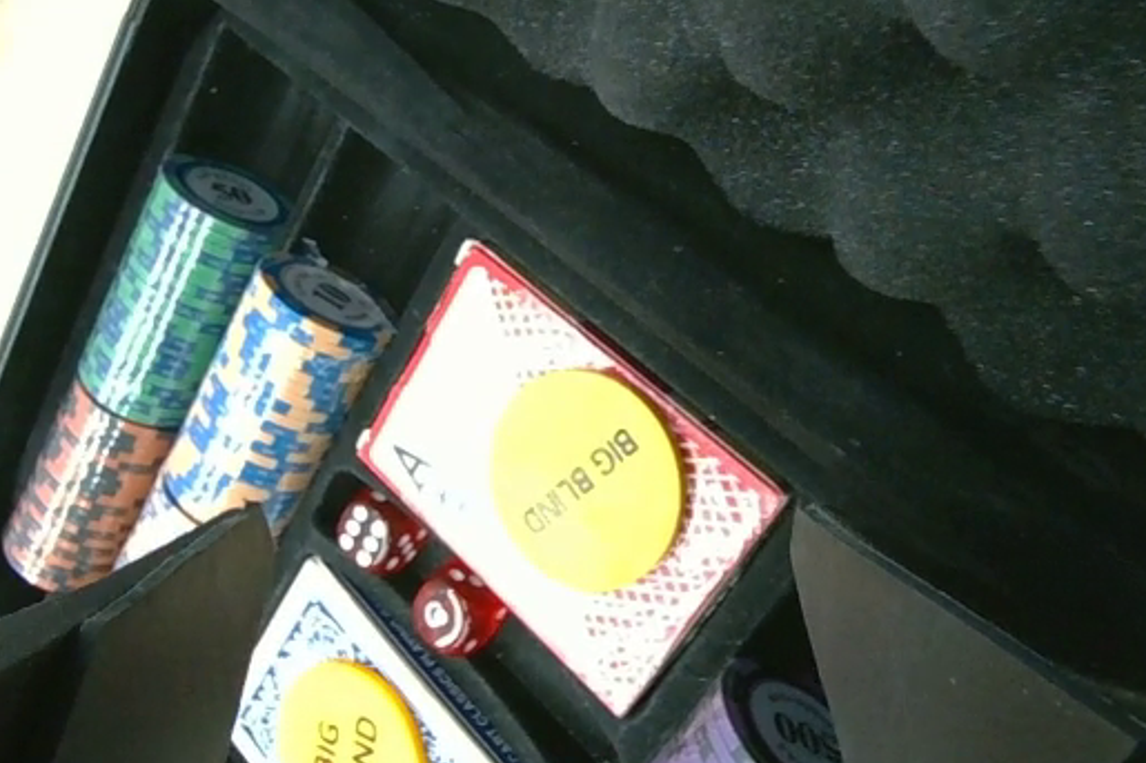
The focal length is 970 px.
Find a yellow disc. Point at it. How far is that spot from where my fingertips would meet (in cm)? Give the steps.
Where the fingertips would meet: at (531, 526), depth ≈ 14.6 cm
Yellow disc: at (586, 459), depth ≈ 21.0 cm
Ahead = object depth - fingertip depth = 21.0 - 14.6 = 6.4 cm
Right of the fingertips ≈ 1.1 cm
Down from the fingertips ≈ 0.1 cm
Distance = √(ahead² + right² + down²) = √(6.4² + 1.1² + 0.1²) = 6.5 cm
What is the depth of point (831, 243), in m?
0.162
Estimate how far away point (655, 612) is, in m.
0.204
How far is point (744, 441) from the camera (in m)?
0.181
